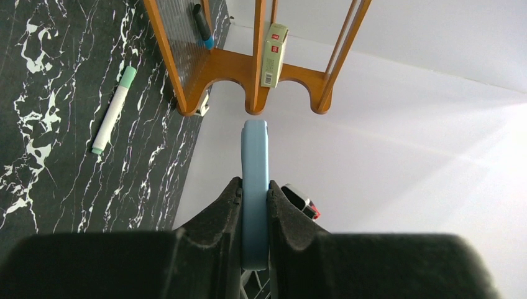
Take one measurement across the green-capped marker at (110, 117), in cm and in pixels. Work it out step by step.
Actual size ≈ 12.4 cm
Opposite edges: (95, 154), (133, 67)
Size in the image = √((133 - 95)² + (154 - 67)²) = 95 px
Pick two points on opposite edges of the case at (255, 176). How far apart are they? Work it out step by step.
Actual size ≈ 7.0 cm
Opposite edges: (255, 119), (256, 270)
Size in the image = √((256 - 255)² + (270 - 119)²) = 151 px
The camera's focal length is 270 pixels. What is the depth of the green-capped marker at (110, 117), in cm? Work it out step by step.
Distance from the camera = focal length · actual size / size in the image = 270 · 12.4 / 95 = 35.2 cm
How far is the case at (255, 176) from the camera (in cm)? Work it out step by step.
Distance from the camera = focal length · actual size / size in the image = 270 · 7.0 / 151 = 12.5 cm
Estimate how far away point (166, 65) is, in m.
0.423
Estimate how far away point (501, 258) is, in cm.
70.1
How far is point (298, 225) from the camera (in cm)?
8.4
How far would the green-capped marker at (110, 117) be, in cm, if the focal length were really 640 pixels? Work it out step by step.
Distance from the camera = focal length · actual size / size in the image = 640 · 12.4 / 95 = 83.5 cm
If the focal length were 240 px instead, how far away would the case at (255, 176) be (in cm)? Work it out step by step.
Distance from the camera = focal length · actual size / size in the image = 240 · 7.0 / 151 = 11.1 cm
